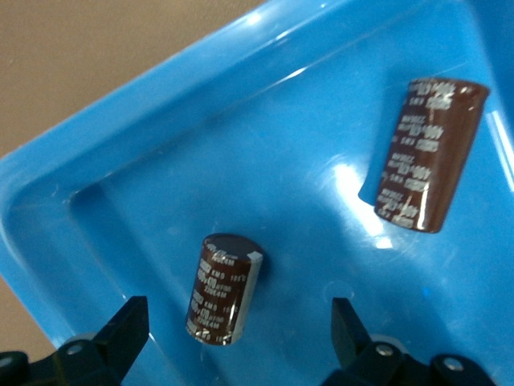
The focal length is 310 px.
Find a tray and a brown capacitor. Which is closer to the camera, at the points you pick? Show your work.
Tray: at (255, 136), depth ~ 14.9 cm
Brown capacitor: at (442, 112), depth ~ 11.9 cm
Depths: 11.9 < 14.9
Closer to the camera: brown capacitor
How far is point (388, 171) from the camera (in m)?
0.139
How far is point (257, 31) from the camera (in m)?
0.110
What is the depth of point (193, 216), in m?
0.160
